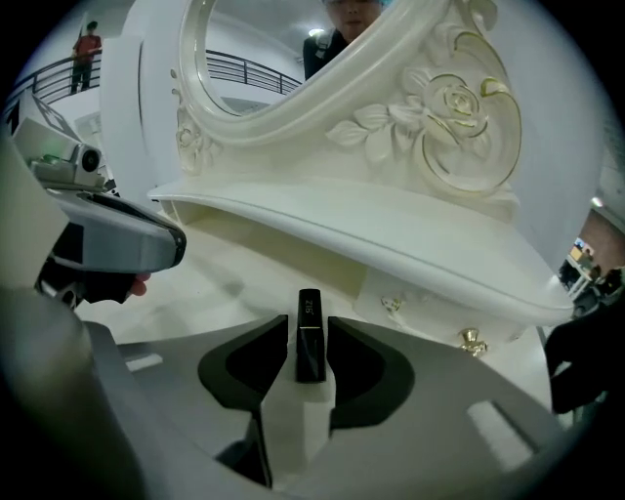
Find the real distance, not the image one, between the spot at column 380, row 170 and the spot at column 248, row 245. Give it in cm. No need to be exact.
21 centimeters
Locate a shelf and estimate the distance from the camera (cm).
column 371, row 244, 7 centimeters
